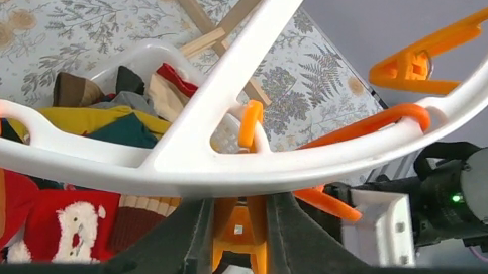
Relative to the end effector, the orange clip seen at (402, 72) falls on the right.
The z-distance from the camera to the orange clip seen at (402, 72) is 19.1 cm.
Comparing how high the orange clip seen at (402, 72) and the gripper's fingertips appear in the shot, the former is higher.
